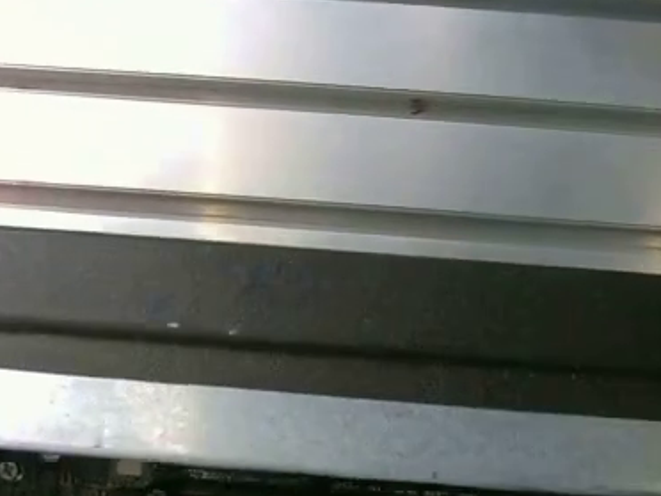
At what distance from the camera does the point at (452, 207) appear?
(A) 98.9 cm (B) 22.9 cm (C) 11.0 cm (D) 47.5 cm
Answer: B
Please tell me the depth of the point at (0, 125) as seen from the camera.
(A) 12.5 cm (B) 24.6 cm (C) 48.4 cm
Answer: B
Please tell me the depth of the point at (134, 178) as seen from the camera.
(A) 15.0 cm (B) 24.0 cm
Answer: B
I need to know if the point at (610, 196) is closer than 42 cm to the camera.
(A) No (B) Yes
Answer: B
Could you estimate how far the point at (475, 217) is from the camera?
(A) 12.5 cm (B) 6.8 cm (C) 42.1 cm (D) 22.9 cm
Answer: D
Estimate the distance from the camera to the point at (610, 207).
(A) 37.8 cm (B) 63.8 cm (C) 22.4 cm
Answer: C
